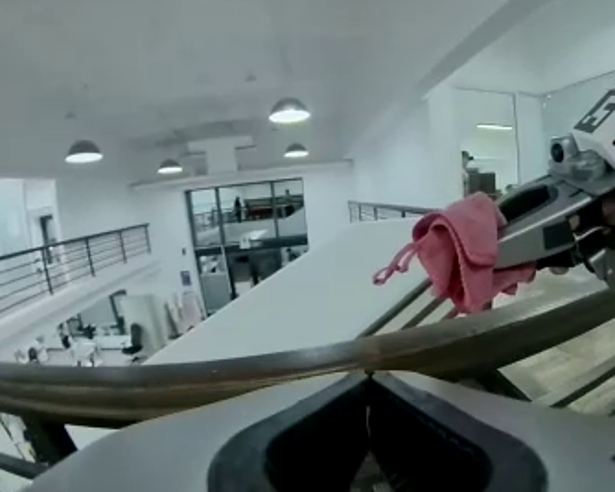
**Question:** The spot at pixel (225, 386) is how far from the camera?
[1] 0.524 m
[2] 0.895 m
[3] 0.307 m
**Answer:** 3

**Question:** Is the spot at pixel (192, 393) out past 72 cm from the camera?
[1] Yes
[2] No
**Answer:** 2

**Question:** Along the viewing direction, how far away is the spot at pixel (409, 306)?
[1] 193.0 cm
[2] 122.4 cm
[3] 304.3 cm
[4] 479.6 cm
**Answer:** 1

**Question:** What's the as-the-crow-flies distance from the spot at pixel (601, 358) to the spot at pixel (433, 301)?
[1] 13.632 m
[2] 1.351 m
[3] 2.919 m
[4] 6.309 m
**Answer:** 2

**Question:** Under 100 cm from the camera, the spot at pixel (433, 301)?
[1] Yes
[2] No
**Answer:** 2

